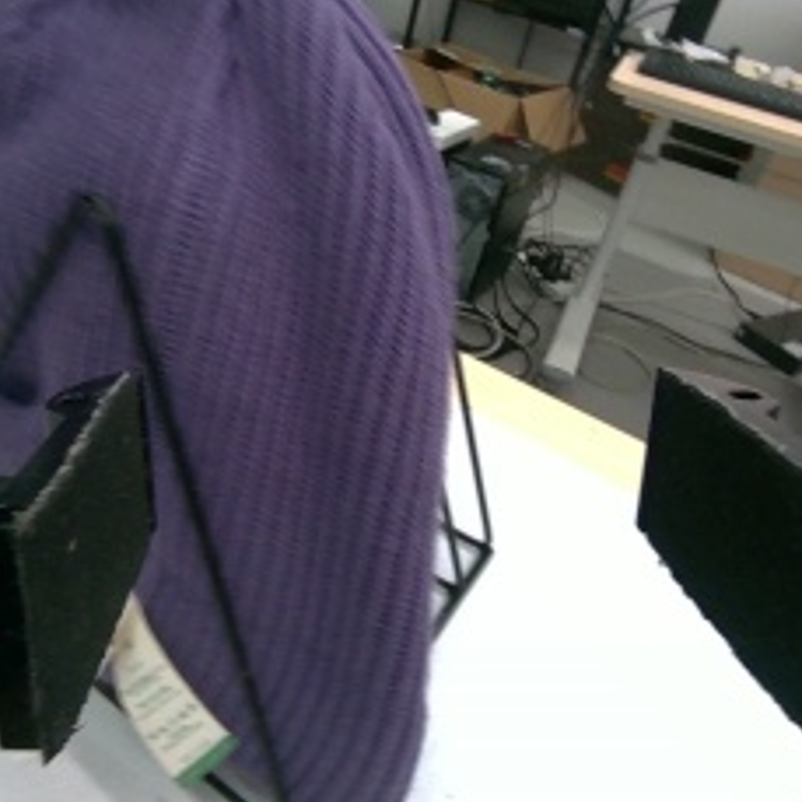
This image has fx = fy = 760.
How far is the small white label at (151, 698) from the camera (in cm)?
22.6
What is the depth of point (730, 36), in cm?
223.0
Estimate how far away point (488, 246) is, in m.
1.794
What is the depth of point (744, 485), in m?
0.082
